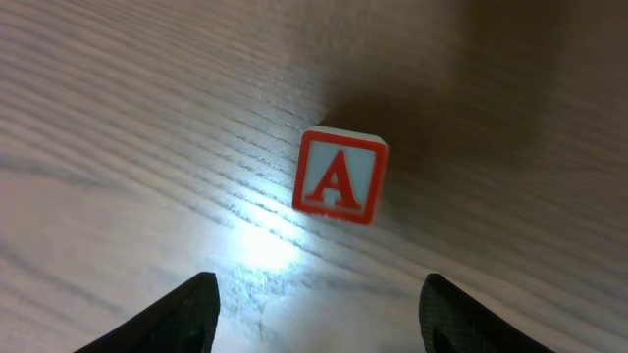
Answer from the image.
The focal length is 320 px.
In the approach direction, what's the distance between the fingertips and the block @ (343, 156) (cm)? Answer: 2.8
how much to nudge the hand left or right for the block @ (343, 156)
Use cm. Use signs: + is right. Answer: 1.0
